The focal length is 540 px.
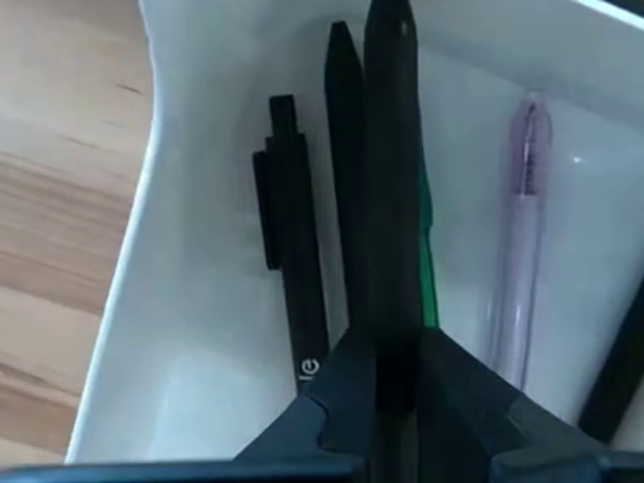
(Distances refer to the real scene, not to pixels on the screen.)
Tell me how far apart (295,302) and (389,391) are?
2.18 inches

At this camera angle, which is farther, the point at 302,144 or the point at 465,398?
the point at 302,144

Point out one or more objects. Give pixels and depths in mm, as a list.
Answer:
- black pencil (389, 159): 104 mm

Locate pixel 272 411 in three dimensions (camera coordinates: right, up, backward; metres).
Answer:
(-0.014, -0.050, -0.155)

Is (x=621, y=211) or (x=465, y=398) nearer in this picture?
(x=465, y=398)

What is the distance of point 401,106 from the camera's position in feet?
0.35

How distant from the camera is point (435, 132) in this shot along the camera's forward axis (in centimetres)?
14.2

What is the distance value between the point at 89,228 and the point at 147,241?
0.62 inches

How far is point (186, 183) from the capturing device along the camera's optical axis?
146 mm

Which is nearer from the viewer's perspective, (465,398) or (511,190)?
(465,398)

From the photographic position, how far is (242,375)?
0.505 feet

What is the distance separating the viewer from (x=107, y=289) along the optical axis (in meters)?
0.15

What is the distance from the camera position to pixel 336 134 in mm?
139

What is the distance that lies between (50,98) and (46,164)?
17mm

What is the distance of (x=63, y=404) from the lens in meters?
0.15

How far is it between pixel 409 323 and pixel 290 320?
0.05 metres

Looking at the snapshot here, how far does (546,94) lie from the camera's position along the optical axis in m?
0.14

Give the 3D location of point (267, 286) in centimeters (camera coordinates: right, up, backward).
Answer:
(-1.5, -1.3, -15.0)
